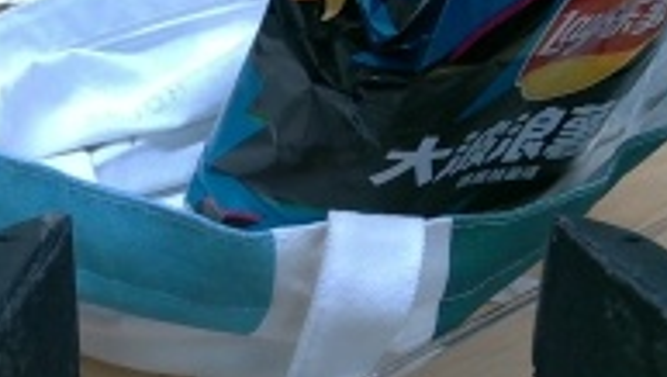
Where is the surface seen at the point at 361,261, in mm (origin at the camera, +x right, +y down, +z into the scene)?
(6, 17, 175)

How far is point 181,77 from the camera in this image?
0.35m

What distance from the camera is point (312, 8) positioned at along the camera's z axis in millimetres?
226

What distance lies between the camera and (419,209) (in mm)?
242

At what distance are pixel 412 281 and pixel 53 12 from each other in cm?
23.1

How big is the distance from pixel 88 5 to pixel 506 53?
0.22 m

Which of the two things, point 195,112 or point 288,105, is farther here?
point 195,112

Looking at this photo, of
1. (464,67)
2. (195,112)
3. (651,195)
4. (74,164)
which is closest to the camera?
(464,67)

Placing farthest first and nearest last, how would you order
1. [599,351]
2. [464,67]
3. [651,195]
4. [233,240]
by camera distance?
[651,195] → [464,67] → [233,240] → [599,351]

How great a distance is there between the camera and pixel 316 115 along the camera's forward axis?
21.9cm

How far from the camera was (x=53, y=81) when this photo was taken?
32.0 cm

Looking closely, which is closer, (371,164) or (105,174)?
(371,164)

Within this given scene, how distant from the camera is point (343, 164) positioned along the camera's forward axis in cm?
22.2

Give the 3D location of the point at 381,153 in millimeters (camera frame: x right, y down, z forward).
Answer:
(13, -9, 213)

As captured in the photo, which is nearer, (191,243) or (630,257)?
(630,257)

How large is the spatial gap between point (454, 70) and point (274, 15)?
67 millimetres

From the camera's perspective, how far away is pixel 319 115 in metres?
0.22

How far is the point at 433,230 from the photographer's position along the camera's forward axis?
0.622 feet

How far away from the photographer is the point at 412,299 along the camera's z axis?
0.585 feet

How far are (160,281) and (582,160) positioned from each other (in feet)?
0.51

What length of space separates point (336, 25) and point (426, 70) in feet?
0.13

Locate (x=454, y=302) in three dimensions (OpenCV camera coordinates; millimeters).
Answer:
(32, 31, 207)

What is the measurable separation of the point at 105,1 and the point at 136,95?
1.81 inches
